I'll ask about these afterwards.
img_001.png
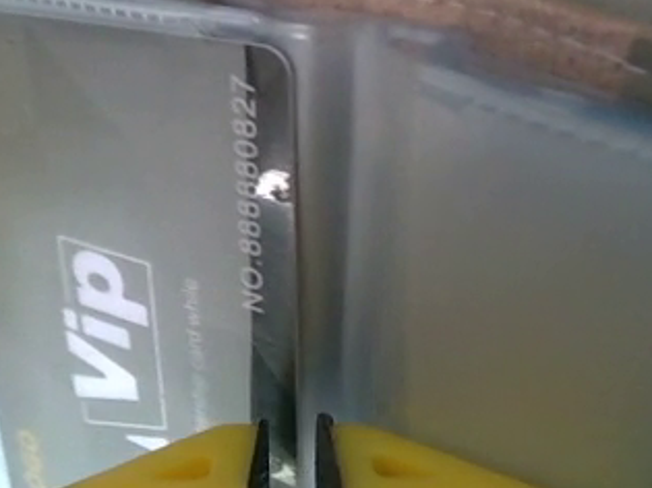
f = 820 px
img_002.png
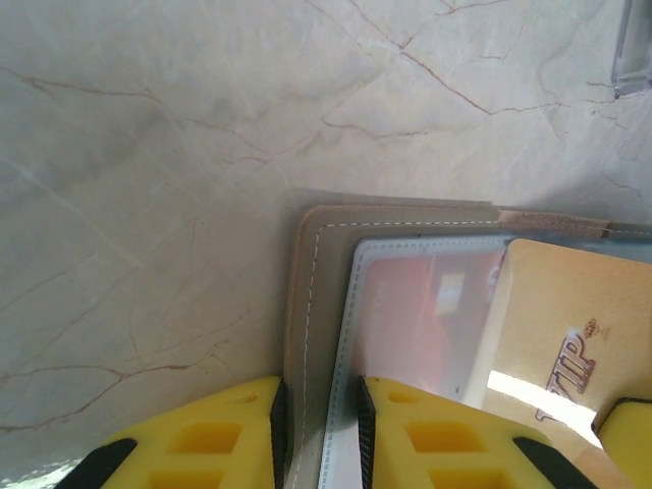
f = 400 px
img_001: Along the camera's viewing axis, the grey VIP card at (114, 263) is 10 centimeters out.
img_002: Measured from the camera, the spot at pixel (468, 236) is 10 centimeters away.
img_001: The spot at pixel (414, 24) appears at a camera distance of 8 centimeters.
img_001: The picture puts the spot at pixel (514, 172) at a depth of 7 centimeters.
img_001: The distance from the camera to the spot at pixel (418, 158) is 8 centimeters.
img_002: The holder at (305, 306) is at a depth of 9 centimeters.
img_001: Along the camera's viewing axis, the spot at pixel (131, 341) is 11 centimeters out.
